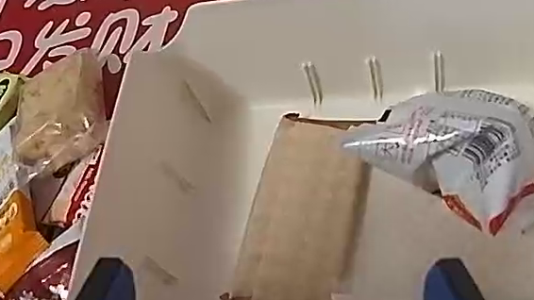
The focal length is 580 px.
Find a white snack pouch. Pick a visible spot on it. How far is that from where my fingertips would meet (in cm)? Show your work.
Where the fingertips would meet: pixel (283, 276), depth: about 12.9 cm
White snack pouch: pixel (473, 146), depth: about 24.5 cm
Forward = object depth - fingertip depth = 24.5 - 12.9 = 11.6 cm
Right of the fingertips: about 8.5 cm
Down from the fingertips: about -2.4 cm
Total distance = sqrt(forward^2 + right^2 + down^2) = sqrt(11.6^2 + 8.5^2 + (-2.4)^2) = 14.6 cm
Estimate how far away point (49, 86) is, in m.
0.385
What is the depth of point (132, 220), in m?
0.273
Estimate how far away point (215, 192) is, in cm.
33.3
